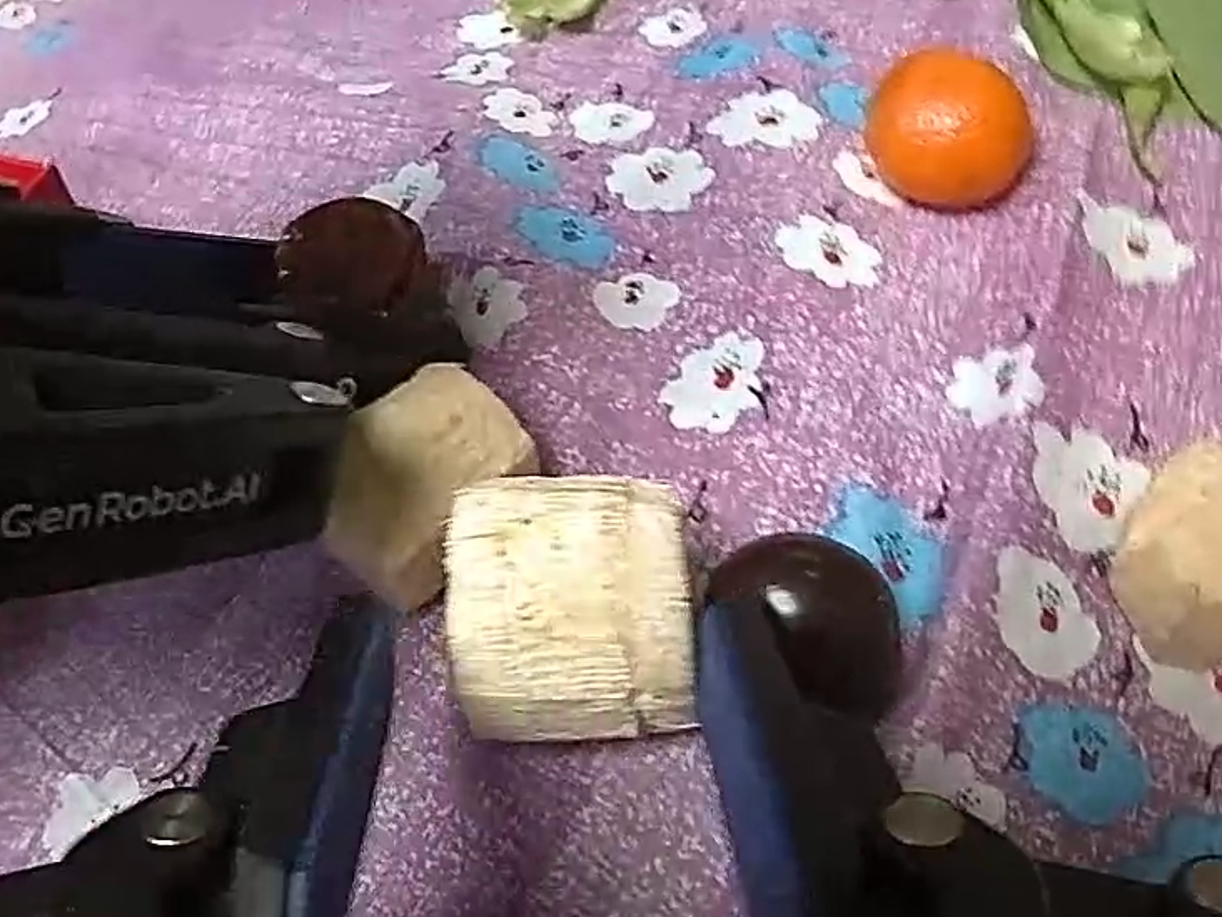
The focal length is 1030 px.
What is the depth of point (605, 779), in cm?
13.1
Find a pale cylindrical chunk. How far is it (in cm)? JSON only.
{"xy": [566, 618], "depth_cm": 12.0}
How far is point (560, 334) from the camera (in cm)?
19.4
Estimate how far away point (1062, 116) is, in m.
0.209
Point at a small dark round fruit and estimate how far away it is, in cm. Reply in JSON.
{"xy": [825, 603], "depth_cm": 12.3}
